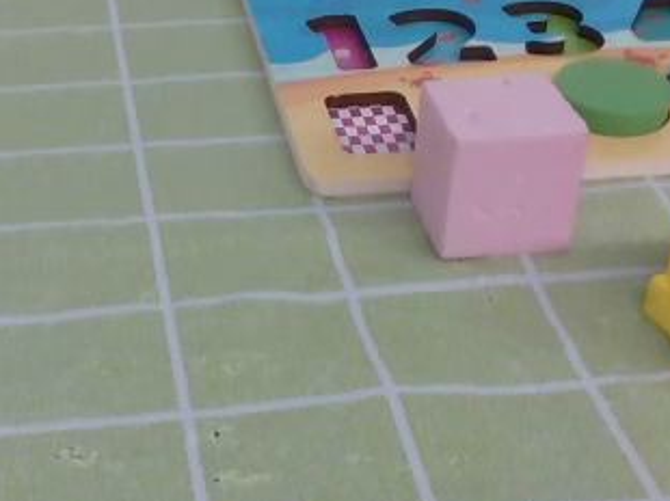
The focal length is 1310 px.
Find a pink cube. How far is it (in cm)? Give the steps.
Position in the image: (500, 141)
Edges: (495, 78), (505, 253)
Apparent span = sqrt((505 - 495)^2 + (253 - 78)^2) = 175 px
Real span: about 4.7 cm
Distance = focal length * real span / apparent span = 1310 * 4.7 / 175 = 35.2 cm
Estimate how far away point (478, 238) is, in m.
0.350
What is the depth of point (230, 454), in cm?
29.7
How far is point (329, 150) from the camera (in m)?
0.390
